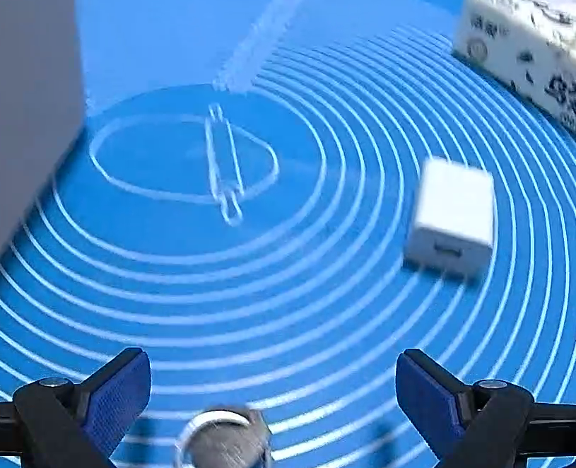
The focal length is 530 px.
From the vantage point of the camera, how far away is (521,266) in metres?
0.23

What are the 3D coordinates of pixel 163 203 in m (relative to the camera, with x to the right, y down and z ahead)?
(-0.057, -0.014, 0.236)

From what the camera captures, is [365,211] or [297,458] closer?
[297,458]

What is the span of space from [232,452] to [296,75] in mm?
230

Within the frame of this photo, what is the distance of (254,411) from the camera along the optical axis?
0.17 m

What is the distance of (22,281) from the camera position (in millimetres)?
201

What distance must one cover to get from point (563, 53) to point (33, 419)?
1.071 ft

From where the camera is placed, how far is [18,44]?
169 mm

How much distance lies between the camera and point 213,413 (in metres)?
0.17

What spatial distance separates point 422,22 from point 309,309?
0.918 ft

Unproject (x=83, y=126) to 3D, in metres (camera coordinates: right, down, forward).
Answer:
(-0.106, -0.056, 0.255)

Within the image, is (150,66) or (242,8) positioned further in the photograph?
(242,8)

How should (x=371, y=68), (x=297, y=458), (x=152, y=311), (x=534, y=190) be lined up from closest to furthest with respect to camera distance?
1. (x=297, y=458)
2. (x=152, y=311)
3. (x=534, y=190)
4. (x=371, y=68)

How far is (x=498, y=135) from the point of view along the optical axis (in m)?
0.29

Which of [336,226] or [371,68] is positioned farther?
[371,68]

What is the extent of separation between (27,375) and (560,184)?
0.28 m

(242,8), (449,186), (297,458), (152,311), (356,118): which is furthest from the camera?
(242,8)

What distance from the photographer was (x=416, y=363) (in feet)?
0.40

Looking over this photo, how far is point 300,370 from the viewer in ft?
0.61

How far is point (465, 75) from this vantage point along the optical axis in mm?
334

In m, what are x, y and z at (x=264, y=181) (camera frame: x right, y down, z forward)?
(-0.011, -0.025, 0.251)

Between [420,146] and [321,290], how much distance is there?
0.369ft

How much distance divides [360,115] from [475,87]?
0.10m
